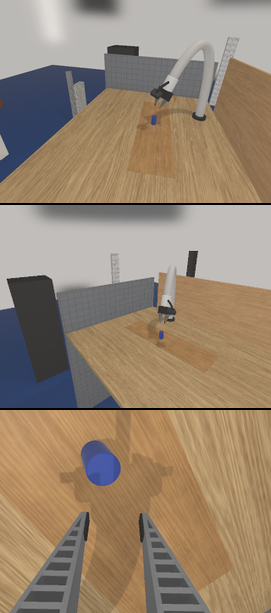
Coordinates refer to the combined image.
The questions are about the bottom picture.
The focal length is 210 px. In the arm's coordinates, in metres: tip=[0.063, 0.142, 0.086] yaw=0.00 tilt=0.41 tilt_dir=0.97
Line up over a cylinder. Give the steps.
Cylinder: at (100, 463)
Where the gripper would land: (97, 478)
Error right in the picture ≈ 0.002 m
Error up in the picture ≈ 0.013 m
Picture right, in the arm's axes = (cos(yaw), sin(yaw)) = (cos(0.00), sin(0.00)) = (1.000, 0.000)
Picture up, in the arm's axes = (-sin(yaw), cos(yaw)) = (0.000, 1.000)
Move = error right × picture right + error up × picture up = 0.002 × (1.000, 0.000) + 0.013 × (0.000, 1.000) = (0.002, 0.013) m
New position = tip + move = (0.063, 0.142) + (0.002, 0.013) = (0.065, 0.155) m
Length of the move = √(0.002² + 0.013²) = 0.013 m
Already lined up (within 0.02 m)? 0.013 < 0.02, so yes
